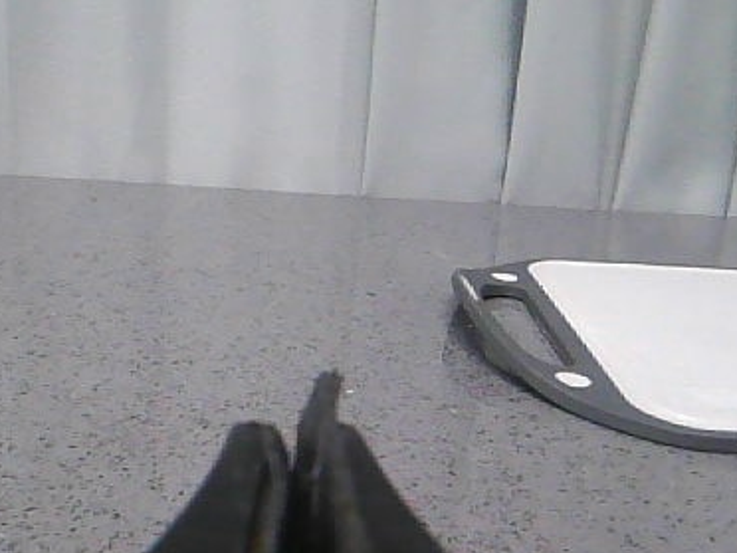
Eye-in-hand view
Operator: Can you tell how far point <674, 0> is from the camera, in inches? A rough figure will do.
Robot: ~30 inches
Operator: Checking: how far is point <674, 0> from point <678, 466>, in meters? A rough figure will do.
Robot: ~0.49 meters
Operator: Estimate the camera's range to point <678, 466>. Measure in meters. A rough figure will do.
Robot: ~0.38 meters
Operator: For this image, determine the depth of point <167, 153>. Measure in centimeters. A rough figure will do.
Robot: ~78 centimeters
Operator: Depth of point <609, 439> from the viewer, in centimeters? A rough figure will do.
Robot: ~40 centimeters
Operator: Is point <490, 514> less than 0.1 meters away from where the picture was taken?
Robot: no
